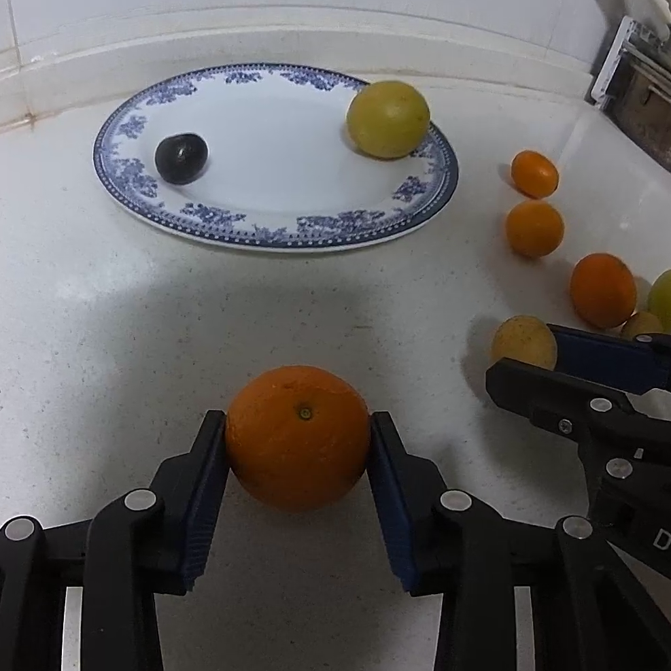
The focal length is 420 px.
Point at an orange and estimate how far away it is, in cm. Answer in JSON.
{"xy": [296, 426], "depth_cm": 9.6}
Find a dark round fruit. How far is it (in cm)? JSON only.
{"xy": [183, 153], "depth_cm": 19.3}
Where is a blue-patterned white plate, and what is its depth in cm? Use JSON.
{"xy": [285, 181], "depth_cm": 21.4}
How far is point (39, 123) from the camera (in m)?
0.249
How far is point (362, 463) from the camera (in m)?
0.103
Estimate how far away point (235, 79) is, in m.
0.281
